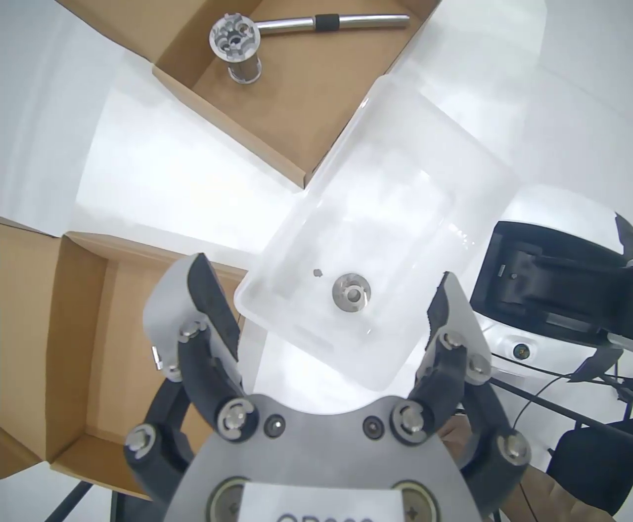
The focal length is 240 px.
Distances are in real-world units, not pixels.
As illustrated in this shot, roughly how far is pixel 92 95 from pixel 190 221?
287 mm

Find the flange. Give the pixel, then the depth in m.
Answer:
[351,294], 0.341 m

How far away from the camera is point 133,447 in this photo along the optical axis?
62mm

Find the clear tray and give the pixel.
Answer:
(395, 197)

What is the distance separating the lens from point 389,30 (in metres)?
0.314

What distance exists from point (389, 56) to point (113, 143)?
39.9 cm

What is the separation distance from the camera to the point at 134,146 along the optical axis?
305mm

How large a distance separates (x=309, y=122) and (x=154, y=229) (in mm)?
257

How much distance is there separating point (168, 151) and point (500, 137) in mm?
476

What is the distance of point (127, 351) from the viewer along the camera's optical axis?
327mm

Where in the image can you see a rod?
(336, 22)

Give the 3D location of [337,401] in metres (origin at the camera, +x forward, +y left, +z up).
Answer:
(0.360, -0.040, -0.214)

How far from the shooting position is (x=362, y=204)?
1.113 feet

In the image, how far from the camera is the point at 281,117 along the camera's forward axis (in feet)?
1.039

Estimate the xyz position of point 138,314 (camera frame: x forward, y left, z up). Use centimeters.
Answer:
(32.6, 24.5, -7.2)

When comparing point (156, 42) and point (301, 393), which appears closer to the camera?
point (156, 42)

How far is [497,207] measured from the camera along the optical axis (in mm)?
337

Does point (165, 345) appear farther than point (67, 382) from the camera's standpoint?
No

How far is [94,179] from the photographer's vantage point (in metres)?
0.305

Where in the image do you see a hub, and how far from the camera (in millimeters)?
(237, 49), 266 millimeters

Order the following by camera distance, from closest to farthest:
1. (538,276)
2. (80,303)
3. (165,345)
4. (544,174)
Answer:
1. (165,345)
2. (80,303)
3. (544,174)
4. (538,276)
